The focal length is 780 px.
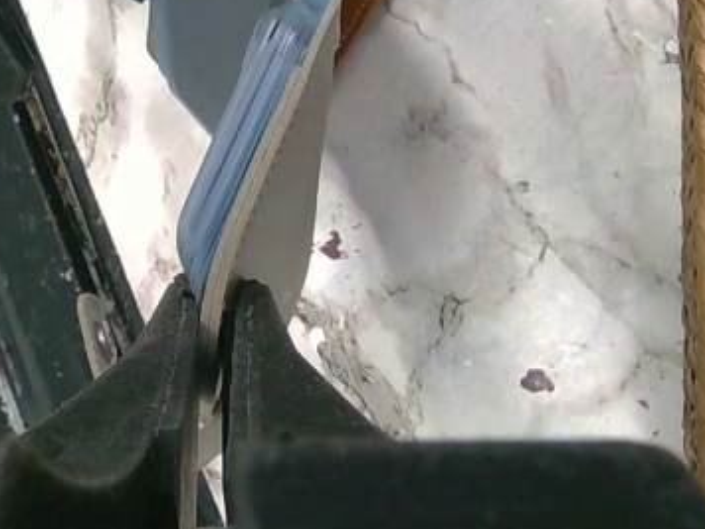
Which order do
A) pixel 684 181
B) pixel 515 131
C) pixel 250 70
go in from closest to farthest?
pixel 250 70 → pixel 684 181 → pixel 515 131

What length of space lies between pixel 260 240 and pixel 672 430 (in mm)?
156

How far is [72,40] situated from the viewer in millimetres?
307

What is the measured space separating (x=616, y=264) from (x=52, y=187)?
0.760ft

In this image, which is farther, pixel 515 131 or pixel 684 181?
pixel 515 131

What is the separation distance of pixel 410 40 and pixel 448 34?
1.2cm

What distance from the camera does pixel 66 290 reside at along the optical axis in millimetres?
332

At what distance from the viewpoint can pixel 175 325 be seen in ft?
0.386

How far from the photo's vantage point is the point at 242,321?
119mm

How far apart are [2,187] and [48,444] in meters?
0.298

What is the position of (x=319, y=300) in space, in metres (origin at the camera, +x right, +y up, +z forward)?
(-0.012, -0.012, 0.279)

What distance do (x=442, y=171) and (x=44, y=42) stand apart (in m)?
0.183

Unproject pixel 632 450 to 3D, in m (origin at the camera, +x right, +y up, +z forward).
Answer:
(0.012, -0.008, 0.035)

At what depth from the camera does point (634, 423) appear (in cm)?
24.2

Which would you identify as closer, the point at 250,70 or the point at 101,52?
the point at 250,70

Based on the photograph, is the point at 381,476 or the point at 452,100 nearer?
the point at 381,476

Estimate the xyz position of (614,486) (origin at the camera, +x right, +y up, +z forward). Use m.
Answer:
(0.011, -0.009, 0.034)

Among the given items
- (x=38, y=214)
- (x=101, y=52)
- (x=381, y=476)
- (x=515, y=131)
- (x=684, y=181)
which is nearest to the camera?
(x=381, y=476)

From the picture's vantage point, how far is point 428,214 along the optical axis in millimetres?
257

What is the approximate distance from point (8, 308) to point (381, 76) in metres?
0.209

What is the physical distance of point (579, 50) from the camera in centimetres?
23.0

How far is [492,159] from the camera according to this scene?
0.805ft

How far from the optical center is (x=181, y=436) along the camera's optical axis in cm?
8.7
